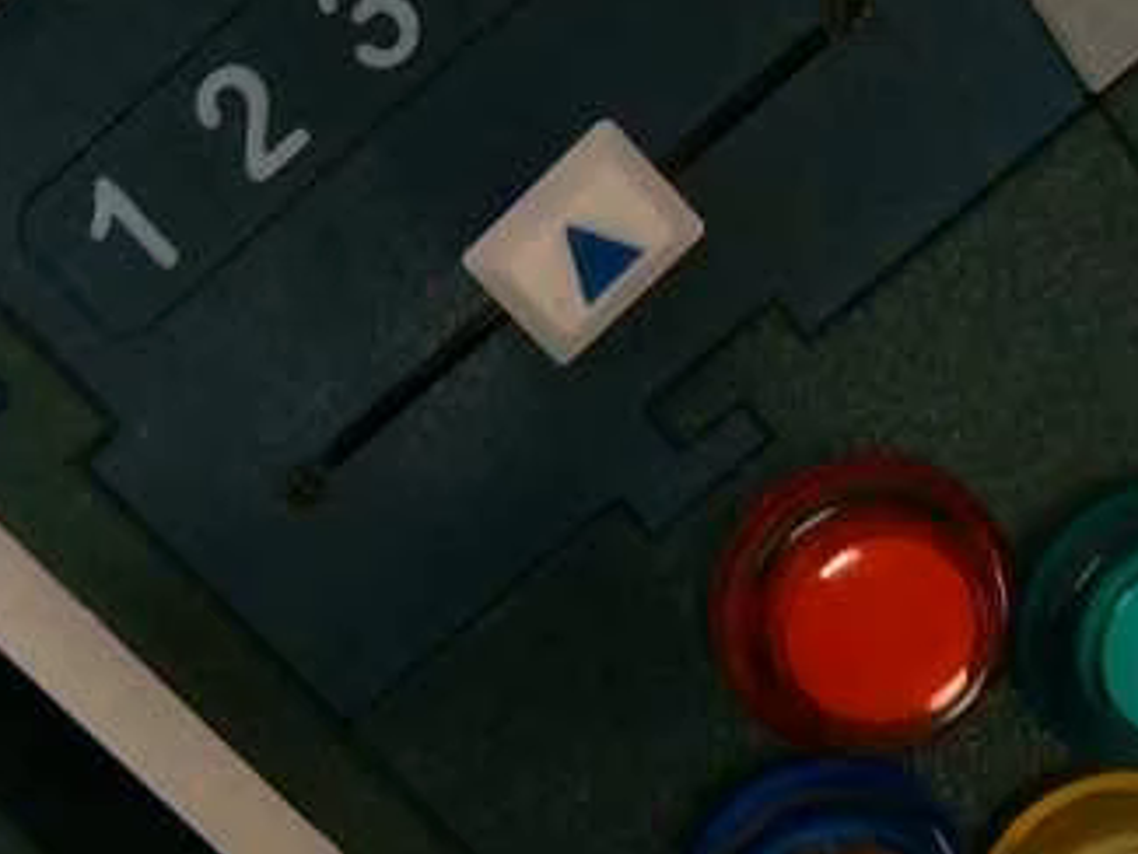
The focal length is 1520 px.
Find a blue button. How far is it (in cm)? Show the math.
Location: (765, 817)
Edges: (685, 850), (940, 804)
Size in pixels = √((940 - 685)² + (850 - 804)²) = 259 px
Physical size ≈ 2.8 cm
Depth = focal length · physical size / size in pixels = 1520 · 2.8 / 259 = 16.4 cm
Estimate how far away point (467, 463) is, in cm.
15.0
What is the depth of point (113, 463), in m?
0.146
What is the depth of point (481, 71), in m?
0.140
